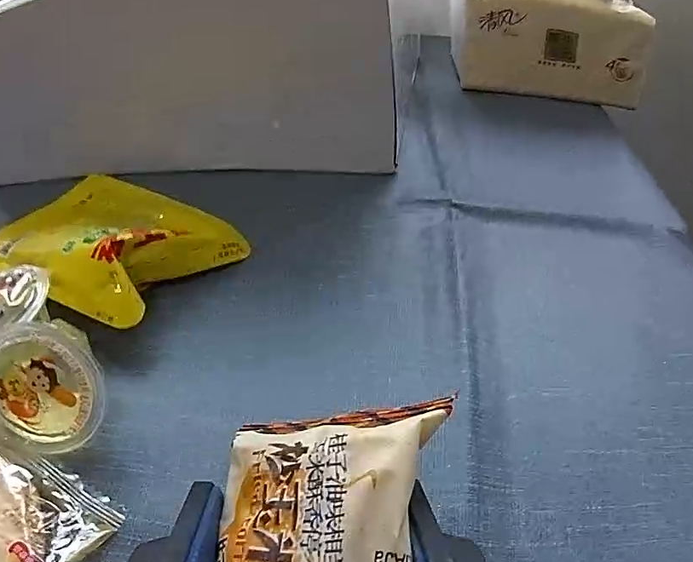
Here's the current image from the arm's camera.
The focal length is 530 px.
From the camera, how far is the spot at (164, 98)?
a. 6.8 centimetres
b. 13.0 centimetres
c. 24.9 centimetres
c.
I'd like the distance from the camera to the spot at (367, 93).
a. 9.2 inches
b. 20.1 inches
a.
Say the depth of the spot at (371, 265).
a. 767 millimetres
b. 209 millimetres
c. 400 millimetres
b.
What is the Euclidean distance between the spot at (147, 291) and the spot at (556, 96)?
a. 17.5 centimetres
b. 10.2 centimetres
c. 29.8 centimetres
c.
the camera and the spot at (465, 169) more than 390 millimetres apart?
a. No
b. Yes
a.
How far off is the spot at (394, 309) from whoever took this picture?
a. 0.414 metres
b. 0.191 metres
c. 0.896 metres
b.
